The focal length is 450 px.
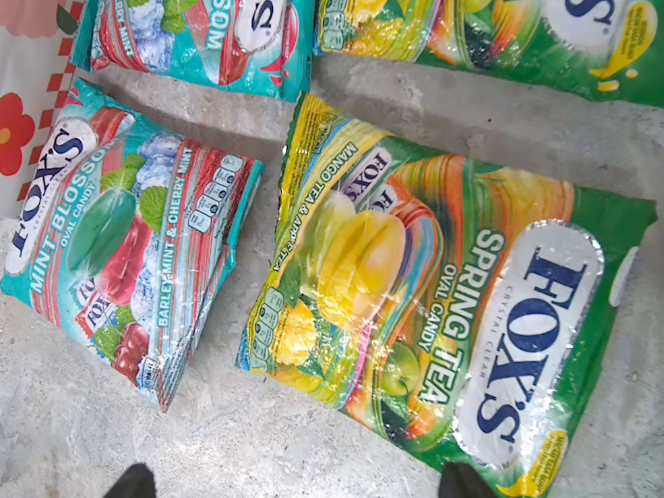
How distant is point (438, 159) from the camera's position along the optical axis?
200 millimetres

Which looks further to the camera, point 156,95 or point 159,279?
point 156,95

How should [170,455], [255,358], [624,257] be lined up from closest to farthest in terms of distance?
[624,257] → [255,358] → [170,455]

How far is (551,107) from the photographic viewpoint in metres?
0.22

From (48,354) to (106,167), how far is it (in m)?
0.13

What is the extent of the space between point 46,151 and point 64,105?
3.0cm

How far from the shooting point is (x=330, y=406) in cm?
21.6

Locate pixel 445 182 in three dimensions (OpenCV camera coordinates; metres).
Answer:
(0.047, -0.026, 0.198)

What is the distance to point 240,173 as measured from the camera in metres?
0.24

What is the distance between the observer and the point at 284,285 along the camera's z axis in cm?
21.5

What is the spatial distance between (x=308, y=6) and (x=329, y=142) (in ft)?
0.22

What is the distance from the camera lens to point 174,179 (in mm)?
239

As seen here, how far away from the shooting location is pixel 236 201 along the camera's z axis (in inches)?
9.32

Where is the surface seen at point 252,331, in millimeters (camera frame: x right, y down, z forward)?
(-40, 39, 225)

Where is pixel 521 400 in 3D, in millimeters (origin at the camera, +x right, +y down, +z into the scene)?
(77, 58, 196)

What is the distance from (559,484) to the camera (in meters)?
0.21

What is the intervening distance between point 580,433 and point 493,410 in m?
0.05

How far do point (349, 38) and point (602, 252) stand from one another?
0.14 m

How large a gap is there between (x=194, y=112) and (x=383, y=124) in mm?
116

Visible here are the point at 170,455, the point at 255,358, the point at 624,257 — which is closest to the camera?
the point at 624,257

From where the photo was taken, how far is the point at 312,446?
239mm

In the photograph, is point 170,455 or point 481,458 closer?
point 481,458

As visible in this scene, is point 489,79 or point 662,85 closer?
point 662,85
